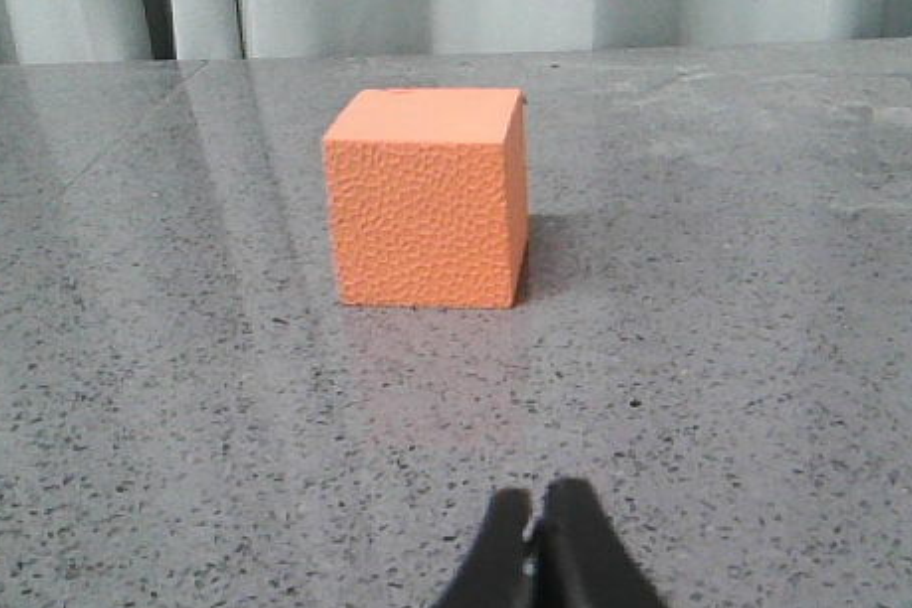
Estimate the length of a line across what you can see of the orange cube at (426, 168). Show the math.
Actual size ≈ 8.0 cm
Opposite edges: (426, 88), (426, 306)
Size in pixels = 306 - 88 = 218 px
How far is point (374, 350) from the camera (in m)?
0.310
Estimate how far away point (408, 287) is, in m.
0.331
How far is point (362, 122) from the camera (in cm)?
32.4
